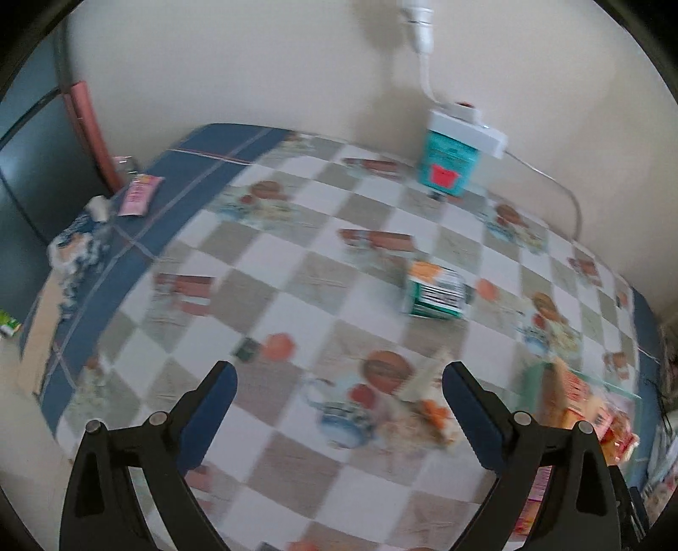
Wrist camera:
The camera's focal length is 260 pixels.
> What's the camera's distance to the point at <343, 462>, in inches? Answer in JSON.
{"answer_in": 7.4}
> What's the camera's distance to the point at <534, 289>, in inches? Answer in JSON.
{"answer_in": 11.2}
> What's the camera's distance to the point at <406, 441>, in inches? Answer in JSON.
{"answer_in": 7.8}
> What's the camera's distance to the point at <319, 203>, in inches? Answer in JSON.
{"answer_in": 13.5}
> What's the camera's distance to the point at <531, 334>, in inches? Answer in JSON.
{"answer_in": 9.9}
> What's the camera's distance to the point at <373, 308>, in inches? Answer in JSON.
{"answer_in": 10.4}
